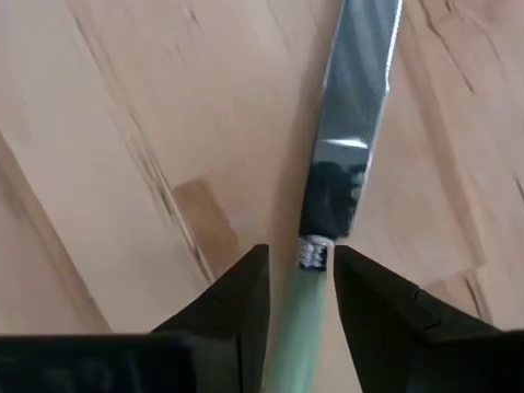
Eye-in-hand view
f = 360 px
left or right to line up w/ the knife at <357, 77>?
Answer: Right
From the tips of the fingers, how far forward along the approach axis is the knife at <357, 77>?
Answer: Approximately 0.014 meters
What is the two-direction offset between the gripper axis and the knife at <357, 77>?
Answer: 0.014 meters to the right, 0.052 meters up
